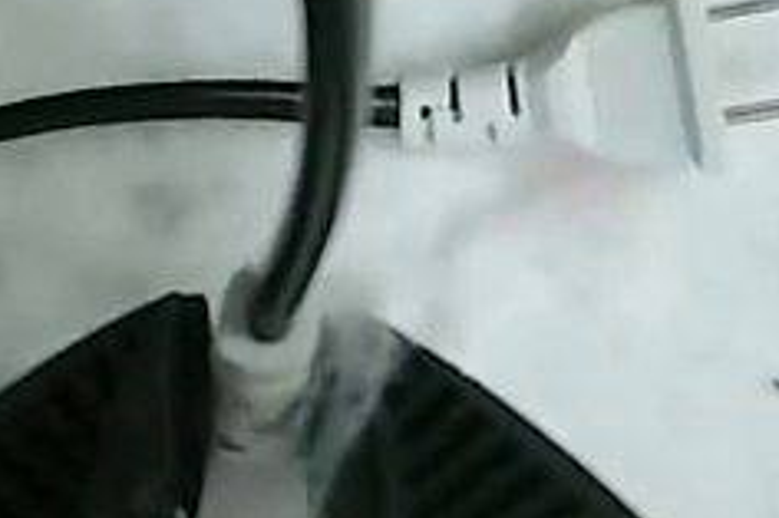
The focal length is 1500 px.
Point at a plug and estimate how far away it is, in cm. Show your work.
Pixel: (625, 87)
Endpoints: (627, 162), (634, 1)
Size in pixels = sqrt((634 - 627)^2 + (162 - 1)^2) = 161 px
Real size: about 1.9 cm
Distance from the camera = focal length * real size / size in pixels = 1500 * 1.9 / 161 = 17.7 cm
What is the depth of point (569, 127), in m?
0.181
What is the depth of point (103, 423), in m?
0.119
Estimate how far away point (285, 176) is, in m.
0.185
